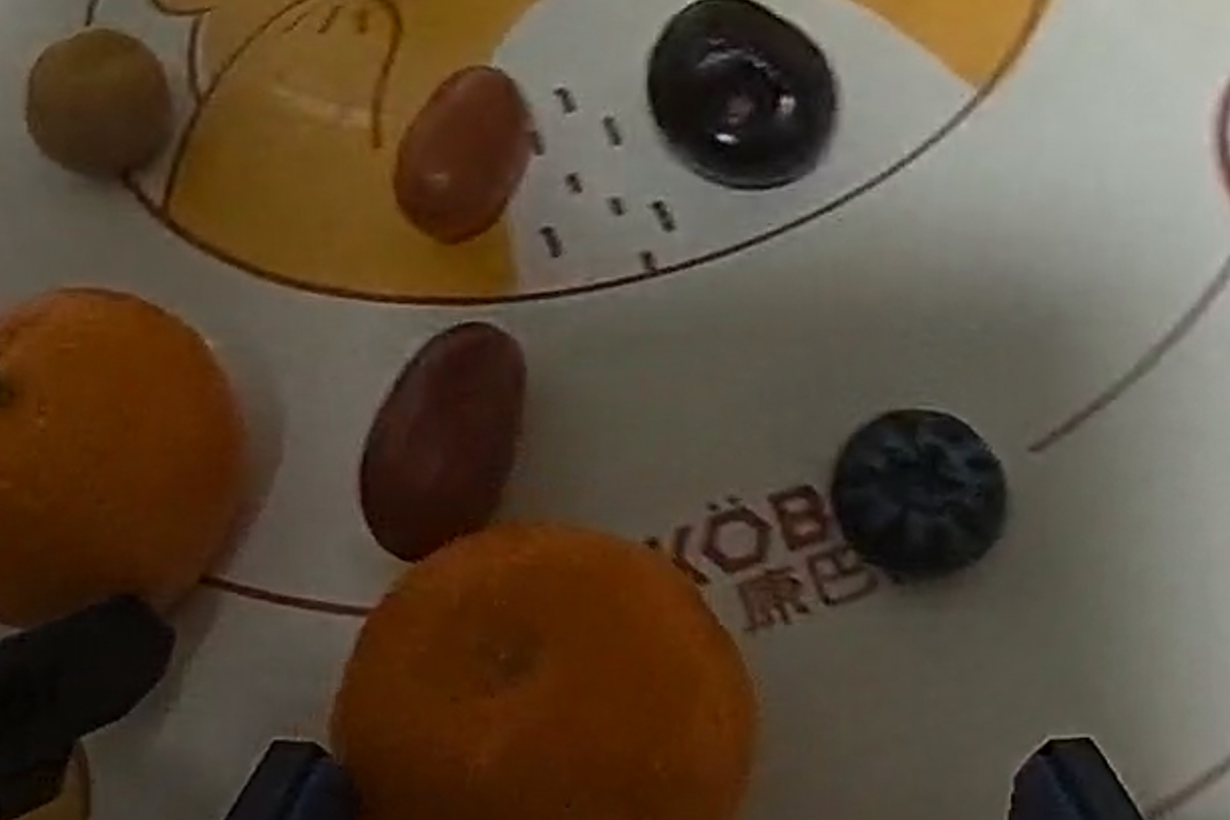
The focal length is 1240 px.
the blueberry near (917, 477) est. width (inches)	0.8
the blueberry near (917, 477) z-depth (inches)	5.8
